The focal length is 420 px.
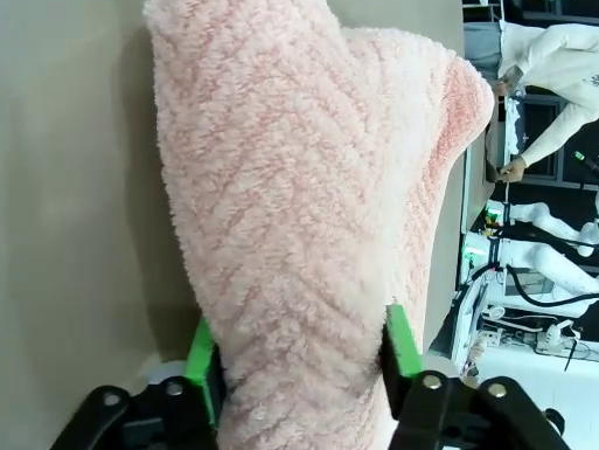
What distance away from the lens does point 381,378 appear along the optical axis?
0.448 feet

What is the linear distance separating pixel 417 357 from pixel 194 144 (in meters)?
0.088

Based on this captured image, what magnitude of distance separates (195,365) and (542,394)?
14.577ft

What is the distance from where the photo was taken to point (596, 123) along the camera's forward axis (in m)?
3.342

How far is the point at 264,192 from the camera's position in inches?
4.29

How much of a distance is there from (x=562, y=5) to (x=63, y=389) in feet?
15.327

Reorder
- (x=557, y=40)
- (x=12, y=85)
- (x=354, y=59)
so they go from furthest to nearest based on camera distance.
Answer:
(x=557, y=40), (x=354, y=59), (x=12, y=85)

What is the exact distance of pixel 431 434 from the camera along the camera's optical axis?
0.287 feet

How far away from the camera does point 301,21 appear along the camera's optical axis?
0.343ft

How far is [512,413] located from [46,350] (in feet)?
0.432

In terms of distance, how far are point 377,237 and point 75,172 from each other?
92 millimetres

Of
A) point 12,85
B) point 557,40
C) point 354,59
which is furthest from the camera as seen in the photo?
point 557,40

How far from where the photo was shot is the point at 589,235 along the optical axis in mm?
1989

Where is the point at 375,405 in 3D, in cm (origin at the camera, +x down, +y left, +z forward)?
(6.2, -2.6, 13.6)

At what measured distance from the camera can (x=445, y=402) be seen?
99 millimetres

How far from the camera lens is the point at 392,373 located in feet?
0.395

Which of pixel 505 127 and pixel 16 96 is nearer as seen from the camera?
pixel 16 96

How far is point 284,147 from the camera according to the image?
0.107m

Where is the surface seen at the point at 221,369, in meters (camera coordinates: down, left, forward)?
(0.044, 0.024, 0.124)

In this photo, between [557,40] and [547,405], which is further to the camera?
[547,405]

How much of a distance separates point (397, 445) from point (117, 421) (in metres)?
0.067

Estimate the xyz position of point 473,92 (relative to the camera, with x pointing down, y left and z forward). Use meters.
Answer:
(-0.065, -0.086, 0.191)

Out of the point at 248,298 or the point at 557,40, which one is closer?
the point at 248,298
